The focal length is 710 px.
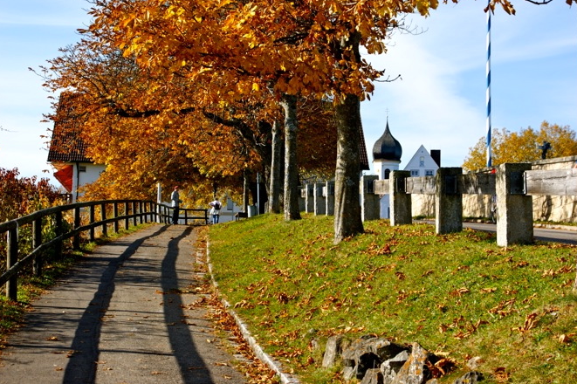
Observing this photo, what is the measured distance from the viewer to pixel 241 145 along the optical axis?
32.0 meters

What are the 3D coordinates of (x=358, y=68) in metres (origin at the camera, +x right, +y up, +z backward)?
(1.24, 2.19, -12.64)

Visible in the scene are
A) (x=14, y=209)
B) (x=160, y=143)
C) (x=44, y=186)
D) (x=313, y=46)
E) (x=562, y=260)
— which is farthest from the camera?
(x=160, y=143)

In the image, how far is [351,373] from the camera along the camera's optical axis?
254 inches

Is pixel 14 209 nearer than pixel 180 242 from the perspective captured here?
Yes

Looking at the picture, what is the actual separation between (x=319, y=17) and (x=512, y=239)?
5.21 m

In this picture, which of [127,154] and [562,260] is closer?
[562,260]

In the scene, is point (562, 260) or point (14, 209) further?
point (14, 209)

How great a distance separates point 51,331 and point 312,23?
7690mm

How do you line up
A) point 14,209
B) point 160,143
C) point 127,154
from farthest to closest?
1. point 127,154
2. point 160,143
3. point 14,209

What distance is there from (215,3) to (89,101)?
502 inches

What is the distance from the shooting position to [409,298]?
8.13 metres

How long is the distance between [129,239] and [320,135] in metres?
18.7

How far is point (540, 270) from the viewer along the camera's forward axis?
756cm

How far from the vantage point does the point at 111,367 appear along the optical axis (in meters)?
7.32

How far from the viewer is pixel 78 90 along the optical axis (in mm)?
24411

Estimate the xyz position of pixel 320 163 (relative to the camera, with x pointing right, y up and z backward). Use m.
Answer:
(1.84, 1.61, -40.52)

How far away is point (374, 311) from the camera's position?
27.1 ft

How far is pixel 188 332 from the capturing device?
9310 mm

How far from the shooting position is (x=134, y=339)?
857 cm

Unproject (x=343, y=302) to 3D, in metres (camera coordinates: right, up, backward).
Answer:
(0.70, -1.41, -9.08)

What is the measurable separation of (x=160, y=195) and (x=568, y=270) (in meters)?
35.1

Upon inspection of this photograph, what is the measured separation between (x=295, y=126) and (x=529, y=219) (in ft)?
43.2
